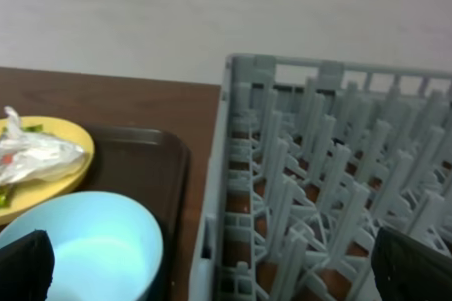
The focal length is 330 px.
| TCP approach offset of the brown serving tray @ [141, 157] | 282 millimeters |
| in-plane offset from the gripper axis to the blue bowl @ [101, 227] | Left 90 millimeters, down 111 millimeters |
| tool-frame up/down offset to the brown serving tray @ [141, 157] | Down 115 millimeters |
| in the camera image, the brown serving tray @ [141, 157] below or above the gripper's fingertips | Above |
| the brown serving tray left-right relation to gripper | Left |
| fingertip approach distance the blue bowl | 147 millimeters |
